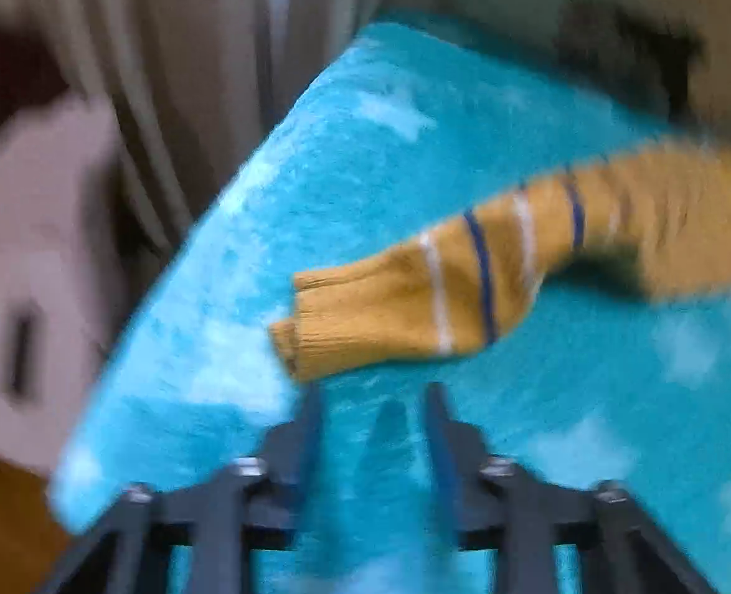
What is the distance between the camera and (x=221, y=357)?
0.596 feet

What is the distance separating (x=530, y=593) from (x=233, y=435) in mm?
150

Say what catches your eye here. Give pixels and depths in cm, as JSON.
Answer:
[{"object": "blanket", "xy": [379, 155], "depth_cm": 25.3}]

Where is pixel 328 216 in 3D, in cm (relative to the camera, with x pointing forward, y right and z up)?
(22.7, -2.2, 4.8)

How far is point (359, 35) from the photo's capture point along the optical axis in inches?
13.41

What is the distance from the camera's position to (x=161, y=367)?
175 mm

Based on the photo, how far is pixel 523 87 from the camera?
0.322 meters

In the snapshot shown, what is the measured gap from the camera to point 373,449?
16.8 centimetres

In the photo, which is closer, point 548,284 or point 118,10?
point 548,284

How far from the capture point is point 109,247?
1.912ft

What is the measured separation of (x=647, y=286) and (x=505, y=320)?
125mm

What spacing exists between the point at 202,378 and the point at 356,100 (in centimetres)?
23.4

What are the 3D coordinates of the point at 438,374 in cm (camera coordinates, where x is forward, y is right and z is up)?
(18.9, 3.6, -3.9)

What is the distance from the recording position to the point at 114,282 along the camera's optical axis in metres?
0.581

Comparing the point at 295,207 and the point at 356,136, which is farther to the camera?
the point at 356,136

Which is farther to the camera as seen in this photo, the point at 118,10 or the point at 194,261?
the point at 118,10

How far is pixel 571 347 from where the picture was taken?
0.202 m

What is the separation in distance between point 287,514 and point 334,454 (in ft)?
0.326
